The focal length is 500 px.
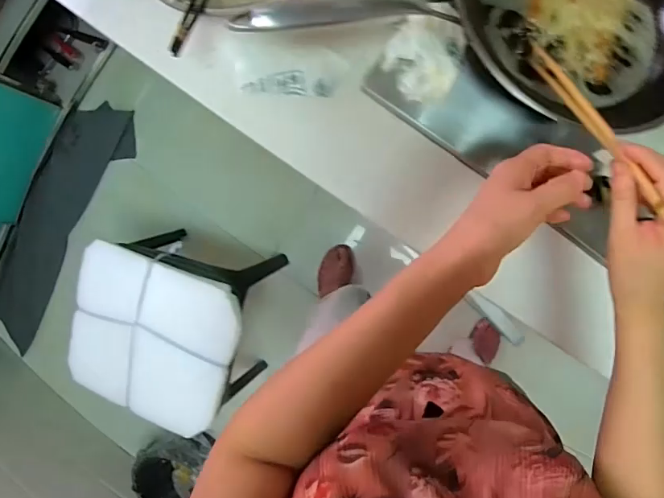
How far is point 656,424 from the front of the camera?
0.32 metres

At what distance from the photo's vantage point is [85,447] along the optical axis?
4.627ft

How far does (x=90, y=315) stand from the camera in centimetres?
87.7

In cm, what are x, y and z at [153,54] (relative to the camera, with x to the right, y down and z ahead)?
(-24.8, -25.2, 59.5)

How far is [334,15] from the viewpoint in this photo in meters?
0.44

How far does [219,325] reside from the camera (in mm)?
866

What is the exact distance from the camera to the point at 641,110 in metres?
0.48

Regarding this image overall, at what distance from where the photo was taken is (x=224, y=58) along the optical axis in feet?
1.89

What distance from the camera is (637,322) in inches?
12.43

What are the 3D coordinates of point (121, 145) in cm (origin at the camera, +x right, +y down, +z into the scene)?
(-63.6, -29.5, 135.8)

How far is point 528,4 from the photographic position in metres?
0.48

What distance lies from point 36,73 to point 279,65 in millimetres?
1106

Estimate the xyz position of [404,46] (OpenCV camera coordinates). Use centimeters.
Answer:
(7.9, -23.7, 54.0)
